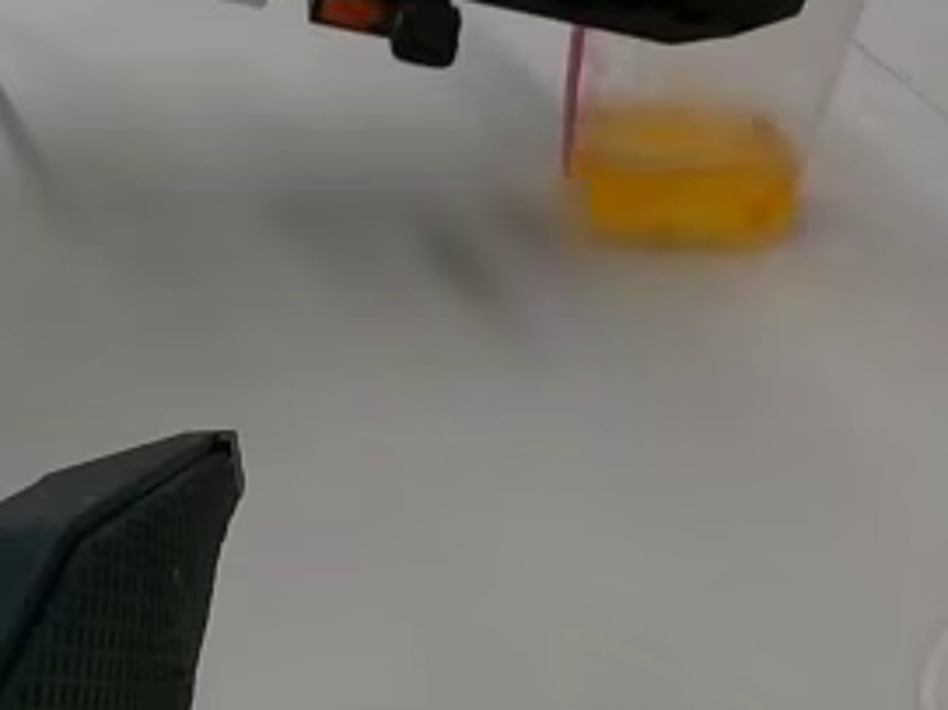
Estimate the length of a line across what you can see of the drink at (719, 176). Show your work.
Real size ≈ 5.8 cm
Edge pixels: (572, 167), (799, 181)
Apparent size = sqrt((799 - 572)^2 + (181 - 167)^2) = 227 px
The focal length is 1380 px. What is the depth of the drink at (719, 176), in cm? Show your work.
Distance = focal length * real size / apparent size = 1380 * 5.8 / 227 = 35.3 cm
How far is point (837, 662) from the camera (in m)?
0.244
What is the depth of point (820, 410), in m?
0.293
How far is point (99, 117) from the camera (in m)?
0.342
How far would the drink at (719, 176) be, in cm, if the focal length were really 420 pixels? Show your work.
Distance = focal length * real size / apparent size = 420 * 5.8 / 227 = 10.7 cm
